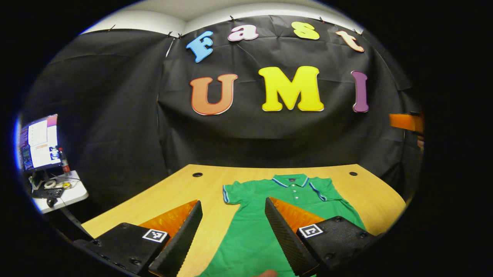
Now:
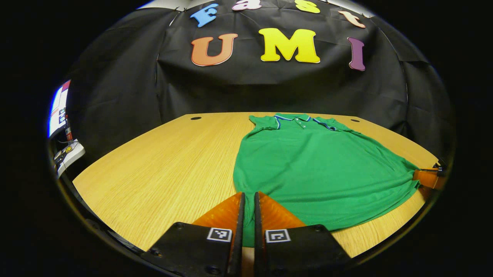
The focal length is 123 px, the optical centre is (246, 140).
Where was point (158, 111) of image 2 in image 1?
[162, 156]
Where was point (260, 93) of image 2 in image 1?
[261, 147]
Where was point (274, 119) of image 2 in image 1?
[271, 184]
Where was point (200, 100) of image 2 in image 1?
[203, 149]
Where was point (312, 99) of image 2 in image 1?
[316, 150]
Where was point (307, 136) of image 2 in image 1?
hidden
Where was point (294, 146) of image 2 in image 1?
hidden
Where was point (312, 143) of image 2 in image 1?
hidden
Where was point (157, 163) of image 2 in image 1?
hidden
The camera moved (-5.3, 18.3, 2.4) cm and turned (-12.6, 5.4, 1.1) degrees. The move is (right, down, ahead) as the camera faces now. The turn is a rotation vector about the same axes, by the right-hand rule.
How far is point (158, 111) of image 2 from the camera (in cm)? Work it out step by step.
Same point in image 1: (162, 156)
Lens distortion: too large to triangulate
Depth by eye ≈ 62.1 cm
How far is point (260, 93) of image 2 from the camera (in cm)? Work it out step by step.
Same point in image 1: (261, 147)
Lens distortion: too large to triangulate
Depth by eye ≈ 60.4 cm
